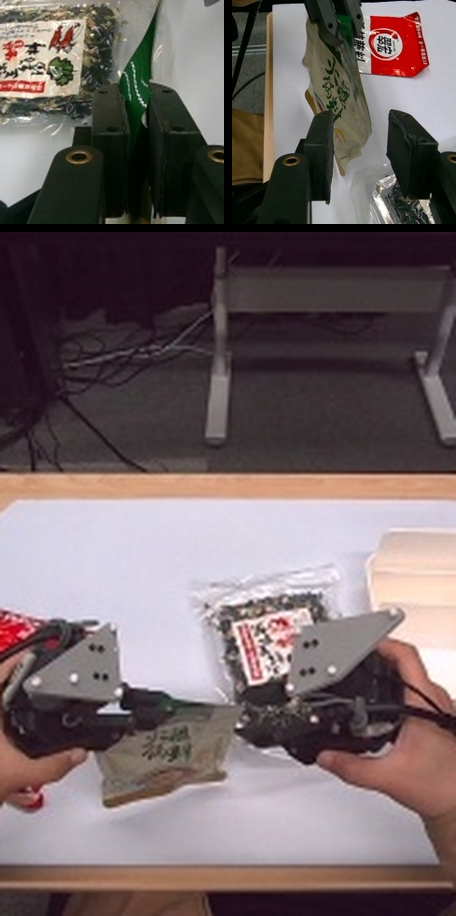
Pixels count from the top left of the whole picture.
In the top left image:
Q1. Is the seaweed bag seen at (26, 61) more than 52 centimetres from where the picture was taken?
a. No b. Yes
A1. a

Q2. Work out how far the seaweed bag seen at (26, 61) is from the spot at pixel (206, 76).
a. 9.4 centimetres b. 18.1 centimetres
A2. b

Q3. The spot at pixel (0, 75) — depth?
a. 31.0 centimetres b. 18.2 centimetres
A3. a

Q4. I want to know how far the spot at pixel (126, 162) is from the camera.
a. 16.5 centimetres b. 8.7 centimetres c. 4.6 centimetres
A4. b

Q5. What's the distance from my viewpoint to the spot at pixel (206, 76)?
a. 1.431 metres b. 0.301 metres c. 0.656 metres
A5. b

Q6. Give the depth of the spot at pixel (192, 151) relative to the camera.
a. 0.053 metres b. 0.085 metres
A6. b

